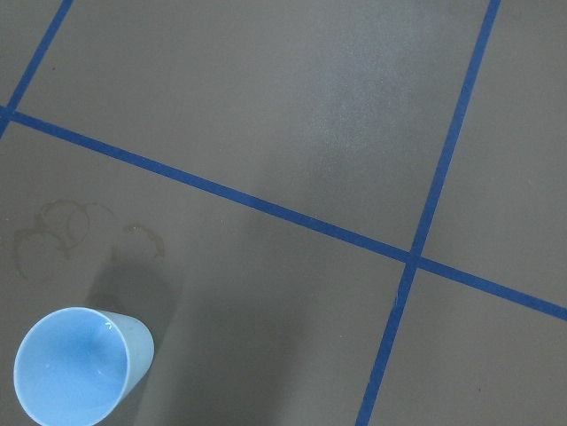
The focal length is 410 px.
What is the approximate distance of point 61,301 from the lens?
0.353 m

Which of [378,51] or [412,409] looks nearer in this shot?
[412,409]

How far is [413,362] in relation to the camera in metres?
0.341

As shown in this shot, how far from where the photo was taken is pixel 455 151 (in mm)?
372

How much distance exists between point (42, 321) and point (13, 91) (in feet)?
0.784

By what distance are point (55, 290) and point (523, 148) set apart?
435 mm

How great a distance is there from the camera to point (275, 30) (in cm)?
39.5

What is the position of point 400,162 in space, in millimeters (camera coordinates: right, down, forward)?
(105, -44, 371)

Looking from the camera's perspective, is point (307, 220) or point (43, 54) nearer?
point (307, 220)

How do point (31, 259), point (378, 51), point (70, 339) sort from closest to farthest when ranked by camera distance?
point (70, 339), point (31, 259), point (378, 51)

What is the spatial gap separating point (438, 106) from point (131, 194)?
0.293 meters

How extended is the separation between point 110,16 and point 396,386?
0.431 m

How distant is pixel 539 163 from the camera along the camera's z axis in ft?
1.212

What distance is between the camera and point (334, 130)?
37.7cm

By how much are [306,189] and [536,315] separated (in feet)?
0.732

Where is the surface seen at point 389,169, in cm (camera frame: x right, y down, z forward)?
(9.6, -3.7, 37.0)

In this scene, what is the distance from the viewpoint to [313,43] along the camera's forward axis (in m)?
0.392

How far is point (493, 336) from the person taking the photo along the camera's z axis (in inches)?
13.54

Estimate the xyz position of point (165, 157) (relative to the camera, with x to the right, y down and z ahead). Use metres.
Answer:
(-0.108, -0.049, 0.374)

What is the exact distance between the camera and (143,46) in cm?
39.4

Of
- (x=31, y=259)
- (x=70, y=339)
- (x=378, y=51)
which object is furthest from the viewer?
(x=378, y=51)

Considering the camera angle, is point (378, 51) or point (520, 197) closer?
point (520, 197)

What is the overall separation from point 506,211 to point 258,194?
0.221m
